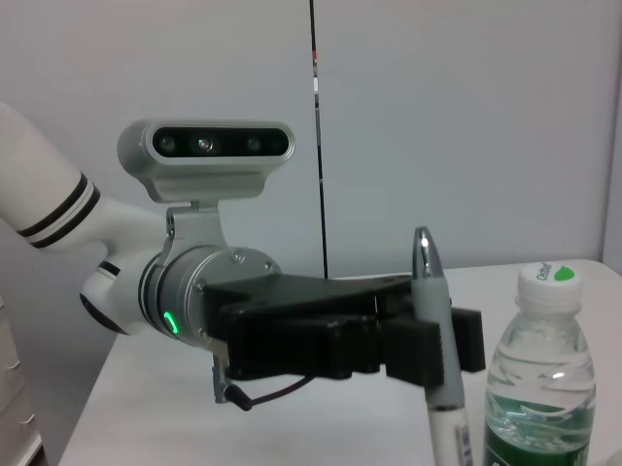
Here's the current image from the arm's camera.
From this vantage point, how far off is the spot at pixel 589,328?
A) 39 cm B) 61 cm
B
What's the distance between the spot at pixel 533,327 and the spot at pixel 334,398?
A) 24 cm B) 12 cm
A
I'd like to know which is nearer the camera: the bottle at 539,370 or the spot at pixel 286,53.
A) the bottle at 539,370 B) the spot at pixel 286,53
A
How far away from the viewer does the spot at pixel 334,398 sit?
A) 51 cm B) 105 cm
A
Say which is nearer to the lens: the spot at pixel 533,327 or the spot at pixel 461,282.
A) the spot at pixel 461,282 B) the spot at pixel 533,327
B
